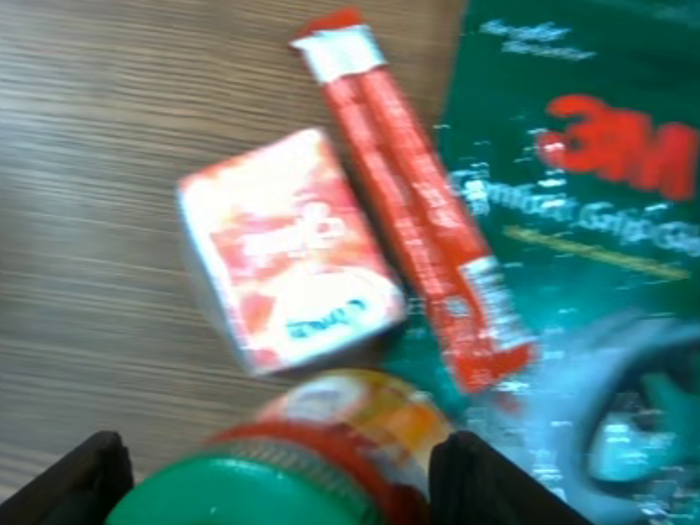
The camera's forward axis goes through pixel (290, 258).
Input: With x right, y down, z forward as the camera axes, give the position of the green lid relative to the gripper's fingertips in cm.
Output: -0.6, -0.2, -2.5
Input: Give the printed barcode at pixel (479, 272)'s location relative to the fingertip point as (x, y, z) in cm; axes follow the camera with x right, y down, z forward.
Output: 6.6, -2.9, 10.5
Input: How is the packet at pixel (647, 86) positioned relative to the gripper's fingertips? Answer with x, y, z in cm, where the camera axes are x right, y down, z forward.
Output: 13.7, -10.0, 12.4
